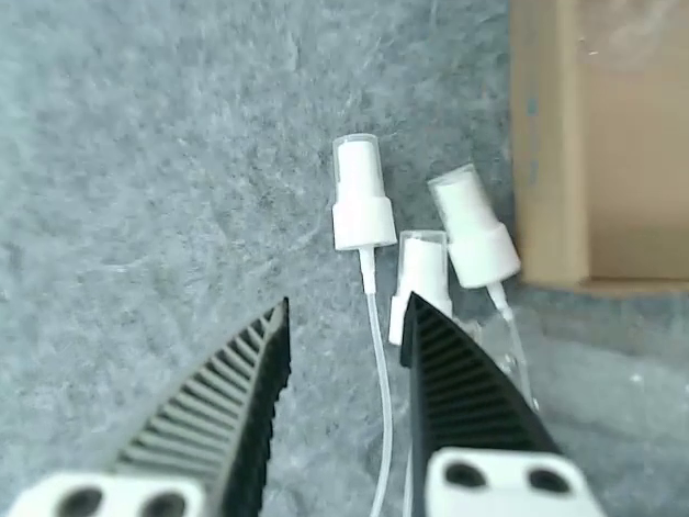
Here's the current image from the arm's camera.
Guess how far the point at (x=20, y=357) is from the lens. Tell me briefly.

In this image, the depth of the point at (x=20, y=357) is roughly 20.4cm.

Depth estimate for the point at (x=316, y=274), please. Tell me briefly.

The point at (x=316, y=274) sits 19.7cm from the camera.

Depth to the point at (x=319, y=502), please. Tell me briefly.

Along the camera's viewing axis, the point at (x=319, y=502) is 19.2cm out.

